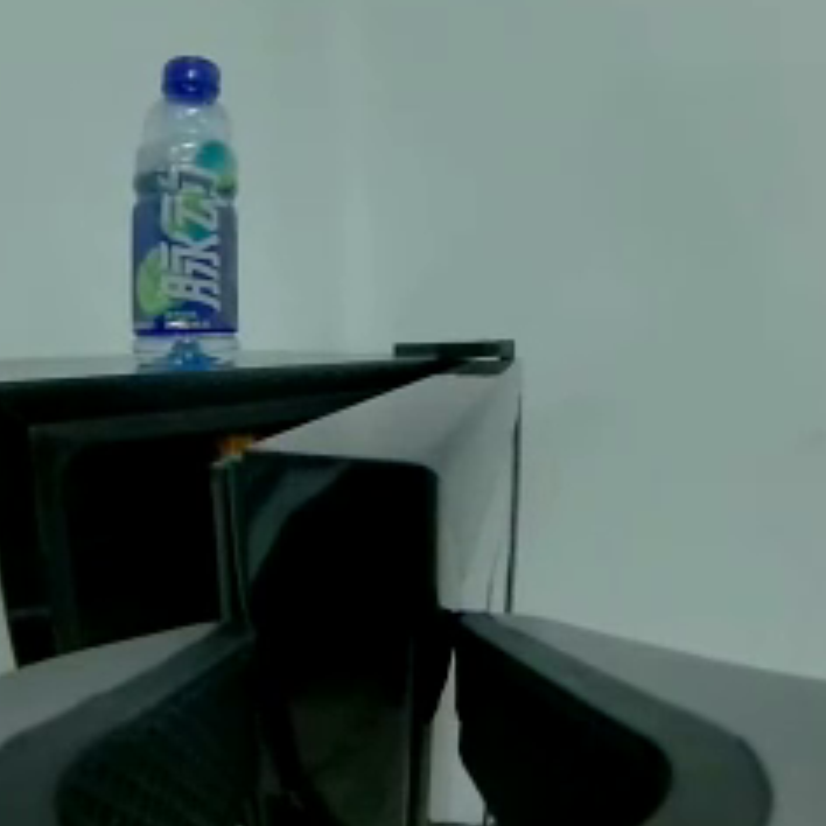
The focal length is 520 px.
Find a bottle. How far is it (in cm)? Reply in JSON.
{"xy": [187, 215], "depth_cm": 31.8}
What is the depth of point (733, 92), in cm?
60.8
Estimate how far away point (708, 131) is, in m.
0.63
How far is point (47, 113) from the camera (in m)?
0.56
